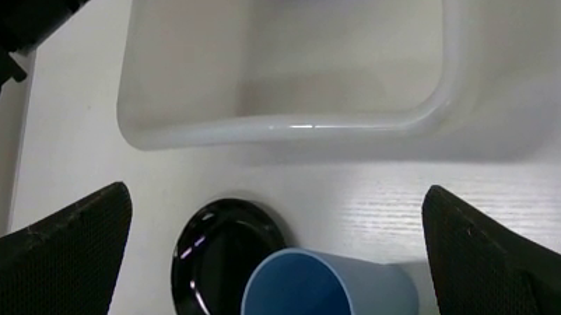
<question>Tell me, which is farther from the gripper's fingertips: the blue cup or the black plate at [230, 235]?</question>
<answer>black plate</answer>
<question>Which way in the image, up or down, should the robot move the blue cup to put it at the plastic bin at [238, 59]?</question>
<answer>up</answer>
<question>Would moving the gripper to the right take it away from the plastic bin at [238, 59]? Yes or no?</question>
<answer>yes</answer>
